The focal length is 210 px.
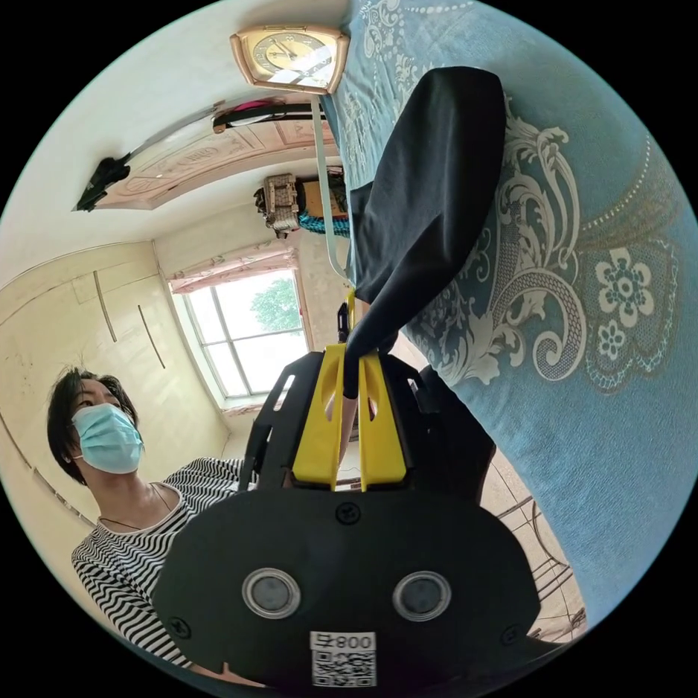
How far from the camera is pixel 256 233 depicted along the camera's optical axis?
2.999 meters

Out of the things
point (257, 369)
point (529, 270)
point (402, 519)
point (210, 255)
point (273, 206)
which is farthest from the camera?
point (257, 369)

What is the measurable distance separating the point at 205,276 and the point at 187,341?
1.519 meters

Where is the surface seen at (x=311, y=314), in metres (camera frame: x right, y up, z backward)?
(-0.721, 0.662, -3.926)

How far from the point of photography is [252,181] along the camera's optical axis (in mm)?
1963

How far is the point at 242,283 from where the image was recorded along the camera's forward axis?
353.3cm

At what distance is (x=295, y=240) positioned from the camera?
3.232 m

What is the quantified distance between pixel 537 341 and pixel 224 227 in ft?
13.337

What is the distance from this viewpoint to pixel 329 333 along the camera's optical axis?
4.151 metres

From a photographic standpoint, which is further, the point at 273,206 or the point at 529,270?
the point at 273,206

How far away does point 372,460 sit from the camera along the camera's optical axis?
0.063 m

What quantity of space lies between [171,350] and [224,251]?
7.450ft

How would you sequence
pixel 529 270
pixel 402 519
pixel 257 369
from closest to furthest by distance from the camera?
pixel 402 519
pixel 529 270
pixel 257 369

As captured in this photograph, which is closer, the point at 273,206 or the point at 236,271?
the point at 273,206

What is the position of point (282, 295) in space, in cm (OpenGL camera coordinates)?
(-125.8, 100.5, -376.5)

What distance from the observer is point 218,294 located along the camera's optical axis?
3.568 m

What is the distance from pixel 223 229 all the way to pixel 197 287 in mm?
1181

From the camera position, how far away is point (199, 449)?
3.637 meters

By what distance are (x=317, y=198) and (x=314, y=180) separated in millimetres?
355

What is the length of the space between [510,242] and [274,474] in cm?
23.5

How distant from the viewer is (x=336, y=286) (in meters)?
3.733

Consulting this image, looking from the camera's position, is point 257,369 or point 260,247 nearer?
point 260,247

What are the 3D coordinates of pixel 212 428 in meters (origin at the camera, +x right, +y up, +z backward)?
(-3.353, -1.933, -4.265)
